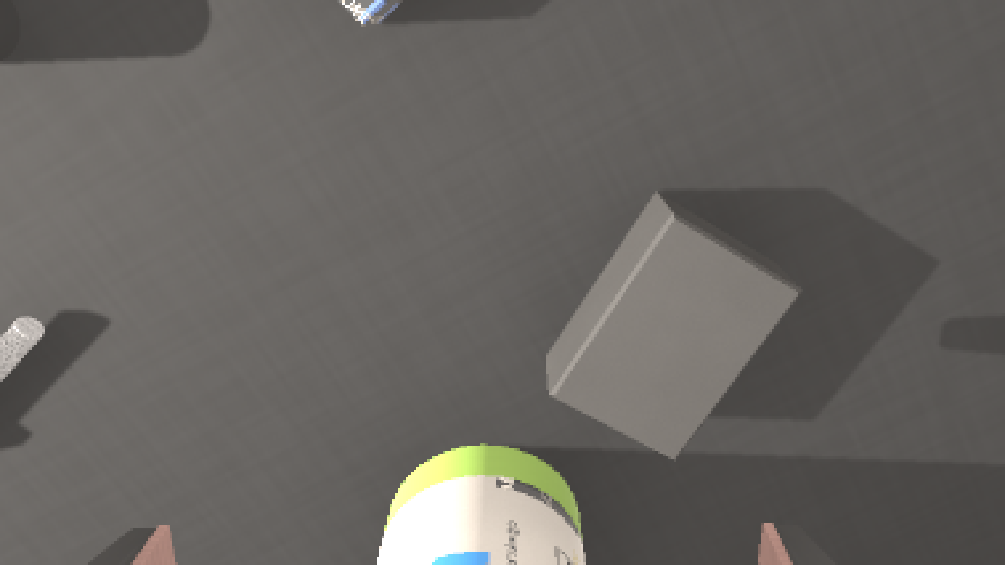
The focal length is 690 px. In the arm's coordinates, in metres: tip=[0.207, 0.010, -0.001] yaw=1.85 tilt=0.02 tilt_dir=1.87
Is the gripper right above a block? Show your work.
Block: pixel (666, 327)
Where the gripper would land: (489, 323)
Offset right in the picture ≈ 0.047 m
Offset up in the picture ≈ 0.009 m
Picture right, in the arm's axes = (cos(yaw), sin(yaw)) = (cos(1.85), sin(1.85)) = (-0.276, 0.961)
Picture up, in the arm's axes = (-sin(yaw), cos(yaw)) = (-0.961, -0.276)
Move = offset right * picture right + offset up * picture up = 0.047 * (-0.276, 0.961) + 0.009 * (-0.961, -0.276) = (-0.022, 0.043) m
Goal = tip + move = (0.207, 0.010) + (-0.022, 0.043) = (0.185, 0.053) m
Length of the move = sqrt((-0.022)^2 + 0.043^2) = 0.048 m
Lined up (within 0.02 m)? 0.048 >= 0.02, so no
